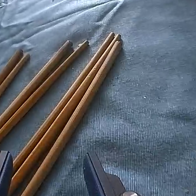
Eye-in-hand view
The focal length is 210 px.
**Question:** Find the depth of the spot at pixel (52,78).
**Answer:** 189 millimetres

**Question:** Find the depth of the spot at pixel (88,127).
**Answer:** 155 millimetres

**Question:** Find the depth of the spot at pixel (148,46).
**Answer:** 184 millimetres

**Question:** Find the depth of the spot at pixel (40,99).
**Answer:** 183 millimetres

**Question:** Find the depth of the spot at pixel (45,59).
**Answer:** 212 millimetres

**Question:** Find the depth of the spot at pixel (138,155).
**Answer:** 134 millimetres

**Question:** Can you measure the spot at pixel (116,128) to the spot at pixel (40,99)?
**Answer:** 78 millimetres

